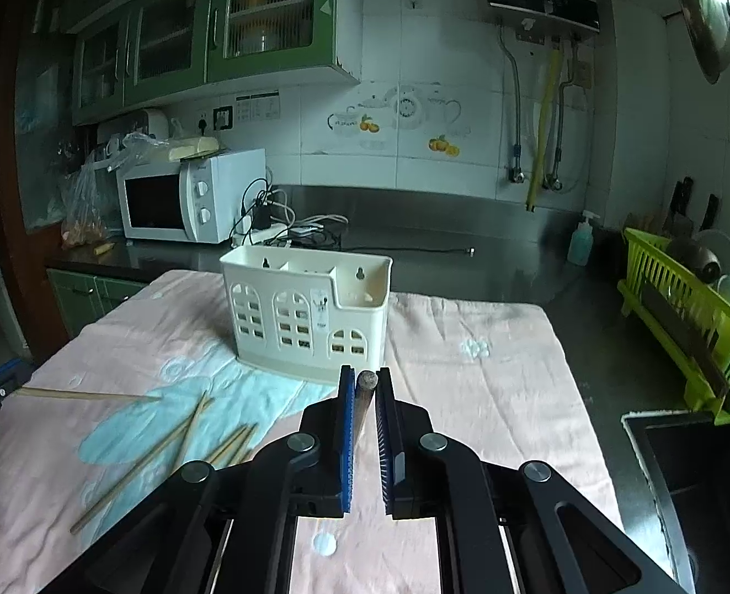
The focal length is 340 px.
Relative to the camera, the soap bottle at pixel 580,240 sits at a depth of 33.1 inches.
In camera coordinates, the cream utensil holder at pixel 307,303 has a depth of 14.1 inches.
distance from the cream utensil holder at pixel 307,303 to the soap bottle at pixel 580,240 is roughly 33.9 inches
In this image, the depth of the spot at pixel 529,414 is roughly 13.7 inches.
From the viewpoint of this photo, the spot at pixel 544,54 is 30.1 inches away.
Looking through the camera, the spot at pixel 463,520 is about 2.1 inches away.
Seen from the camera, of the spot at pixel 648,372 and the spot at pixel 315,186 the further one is the spot at pixel 315,186.
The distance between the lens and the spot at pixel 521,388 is 15.4 inches.
